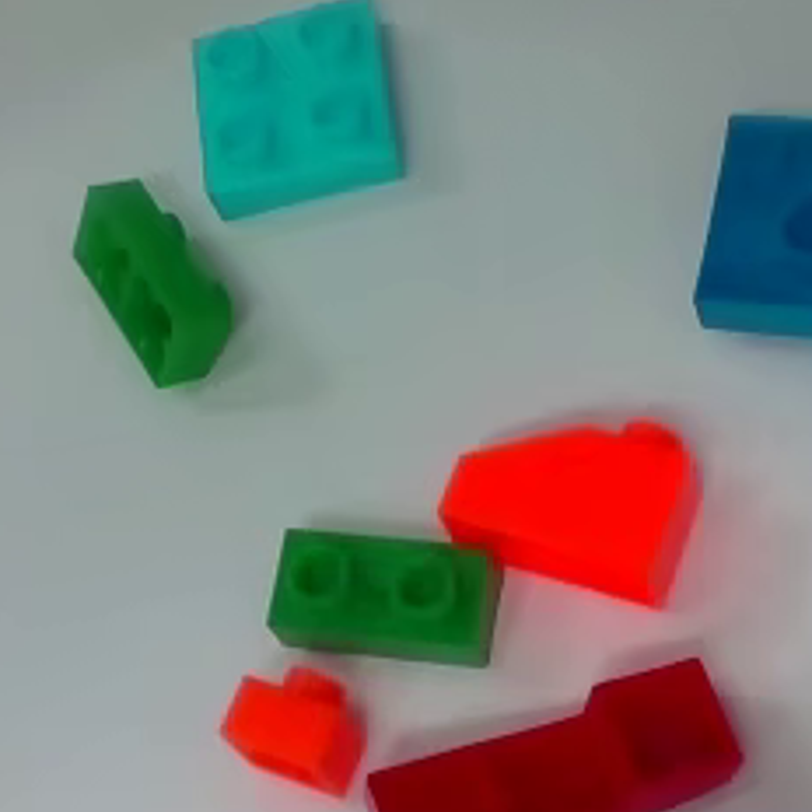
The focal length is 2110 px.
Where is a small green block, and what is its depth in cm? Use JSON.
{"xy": [376, 596], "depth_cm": 30.5}
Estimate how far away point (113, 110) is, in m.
0.37
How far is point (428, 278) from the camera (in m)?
0.34
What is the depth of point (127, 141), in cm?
36.5
